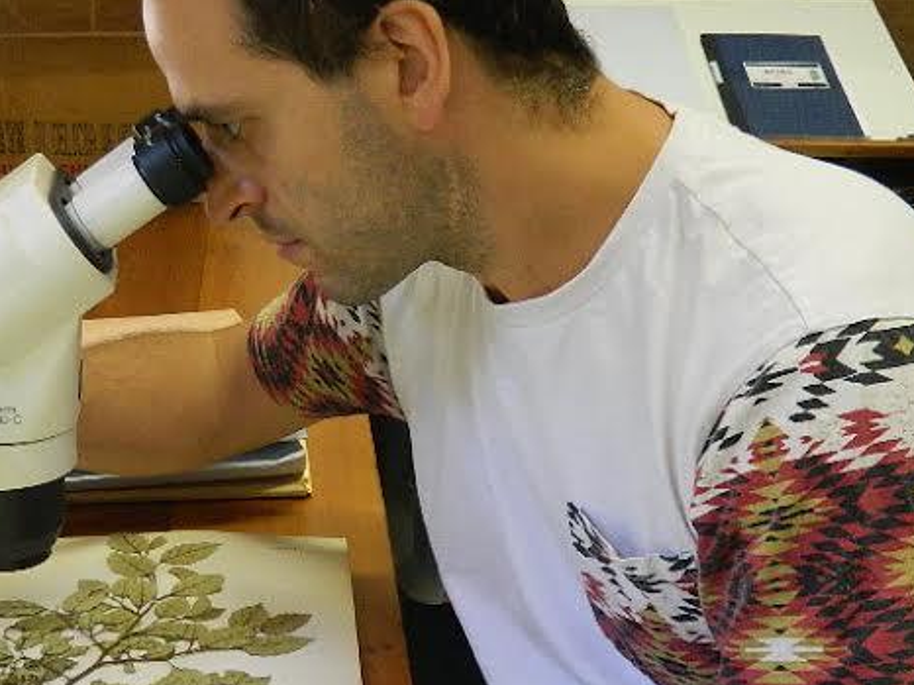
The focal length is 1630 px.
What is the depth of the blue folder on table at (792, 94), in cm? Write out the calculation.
Edge pixels: (701, 36), (862, 137)
True size ≈ 31.5 cm
Size in pixels = √((862 − 701)² + (137 − 36)²) = 190 px
Distance from the camera = focal length × true size ÷ size in pixels = 1630 × 31.5 ÷ 190 = 270.2 cm
